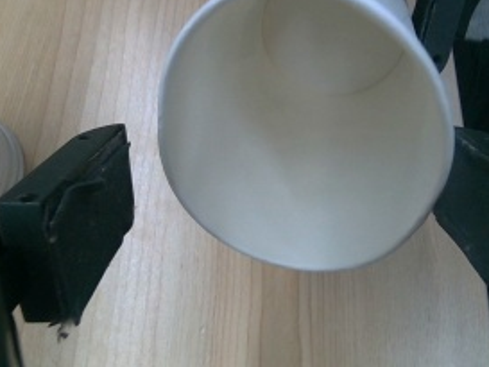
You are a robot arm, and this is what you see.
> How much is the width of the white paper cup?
0.059 meters
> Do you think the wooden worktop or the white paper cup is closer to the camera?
the white paper cup
